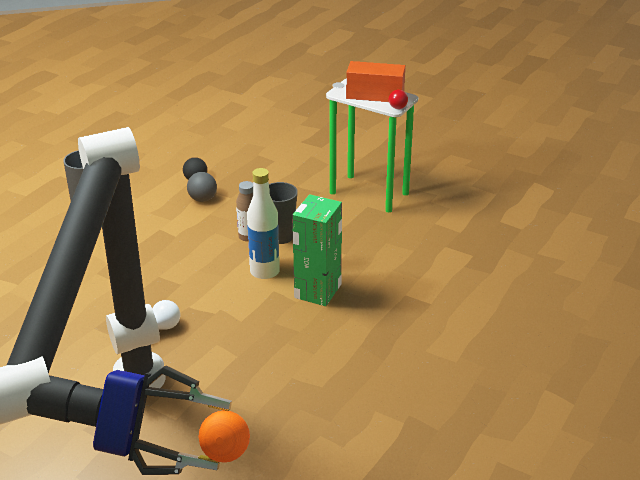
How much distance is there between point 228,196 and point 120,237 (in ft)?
2.360

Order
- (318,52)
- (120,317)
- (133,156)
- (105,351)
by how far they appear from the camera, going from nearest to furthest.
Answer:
(133,156) < (120,317) < (105,351) < (318,52)

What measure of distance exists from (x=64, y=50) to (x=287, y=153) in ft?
2.933

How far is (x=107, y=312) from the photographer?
1878mm

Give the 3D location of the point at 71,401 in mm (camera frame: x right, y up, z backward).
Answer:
(-302, -196, -1192)

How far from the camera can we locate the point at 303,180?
2266mm

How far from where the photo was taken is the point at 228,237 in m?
2.080

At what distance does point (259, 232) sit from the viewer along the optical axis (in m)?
1.897

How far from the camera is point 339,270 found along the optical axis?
1.914m

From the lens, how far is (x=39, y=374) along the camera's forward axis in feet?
3.947

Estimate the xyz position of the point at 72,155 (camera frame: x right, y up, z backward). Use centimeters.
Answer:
(-54.7, 18.7, -216.7)

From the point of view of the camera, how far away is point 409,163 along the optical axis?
7.103 feet

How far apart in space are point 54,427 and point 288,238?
64.9 cm

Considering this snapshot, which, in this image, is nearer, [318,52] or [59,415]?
[59,415]

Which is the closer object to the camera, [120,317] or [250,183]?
[120,317]

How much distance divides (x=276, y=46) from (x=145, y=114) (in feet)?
1.737

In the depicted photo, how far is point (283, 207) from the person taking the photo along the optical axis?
1997mm

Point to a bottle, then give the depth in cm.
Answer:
(263, 229), 189.3 cm

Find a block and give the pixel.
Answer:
(373,80)
